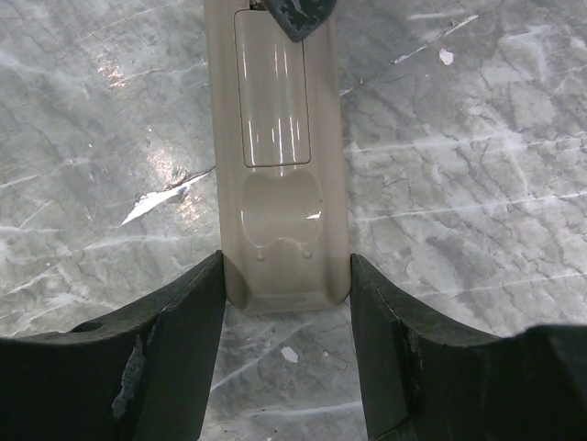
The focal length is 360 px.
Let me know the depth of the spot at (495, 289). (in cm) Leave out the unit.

15.4

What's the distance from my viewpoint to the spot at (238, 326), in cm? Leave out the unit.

15.3

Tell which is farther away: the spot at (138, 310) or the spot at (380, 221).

spot at (380, 221)

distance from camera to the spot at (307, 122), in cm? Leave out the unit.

12.8

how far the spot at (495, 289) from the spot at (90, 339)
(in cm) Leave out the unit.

15.2

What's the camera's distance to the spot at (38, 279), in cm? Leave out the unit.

15.3

